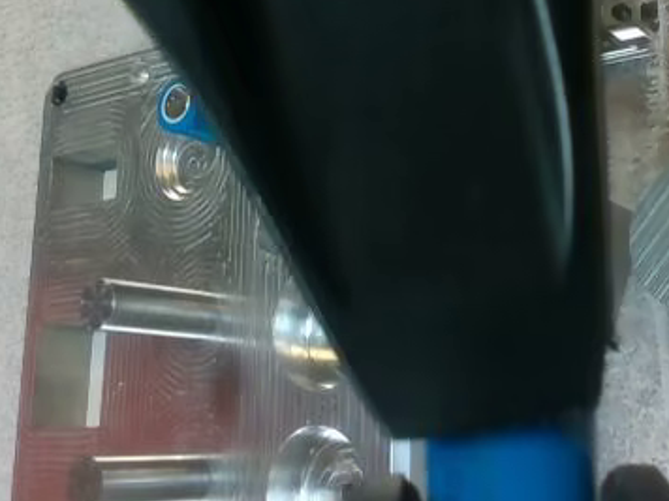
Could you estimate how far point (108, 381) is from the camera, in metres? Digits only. 0.429
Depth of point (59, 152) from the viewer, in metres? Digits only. 0.469
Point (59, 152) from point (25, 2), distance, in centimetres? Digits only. 17.0
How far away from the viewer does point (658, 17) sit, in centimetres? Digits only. 36.2
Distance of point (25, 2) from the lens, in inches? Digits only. 23.9
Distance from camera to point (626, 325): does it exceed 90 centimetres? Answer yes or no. no
